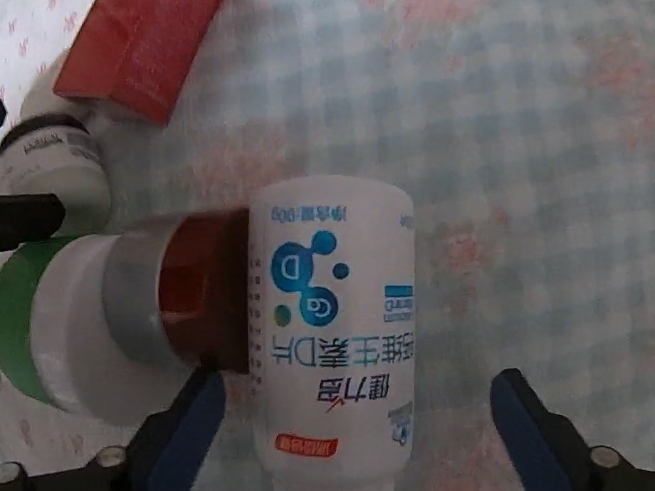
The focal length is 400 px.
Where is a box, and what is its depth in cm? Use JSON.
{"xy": [137, 42], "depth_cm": 13.0}
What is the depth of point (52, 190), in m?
0.125
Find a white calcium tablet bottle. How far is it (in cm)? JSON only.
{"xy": [329, 242], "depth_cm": 10.9}
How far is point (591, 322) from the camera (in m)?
0.143
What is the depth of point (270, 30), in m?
0.162
